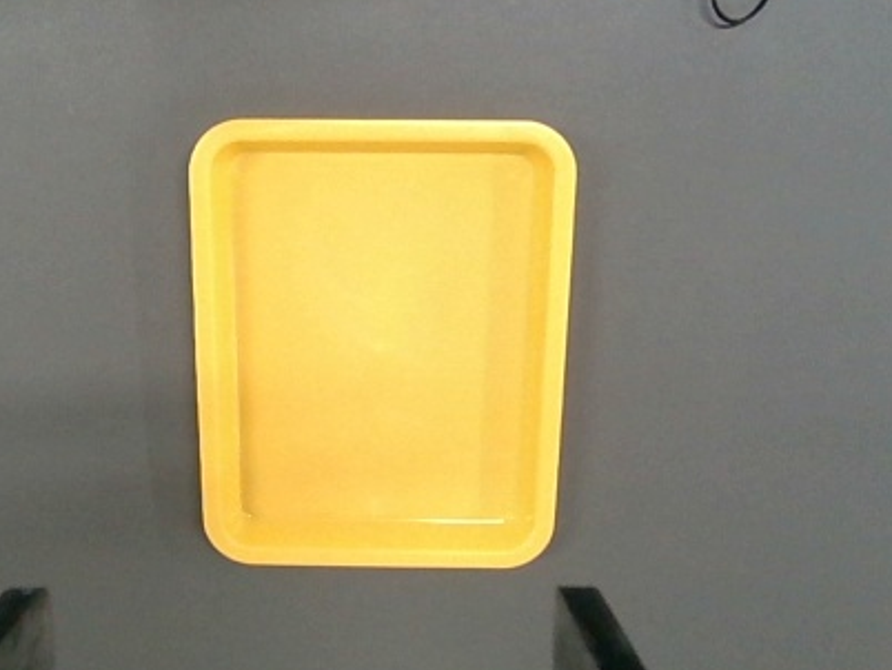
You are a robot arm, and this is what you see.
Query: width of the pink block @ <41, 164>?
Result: This image doesn't seem to have a pink block in it.
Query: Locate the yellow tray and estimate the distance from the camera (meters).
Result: <382, 338>, 0.643 m
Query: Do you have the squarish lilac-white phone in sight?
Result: No
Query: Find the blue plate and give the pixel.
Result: I don't see a blue plate.
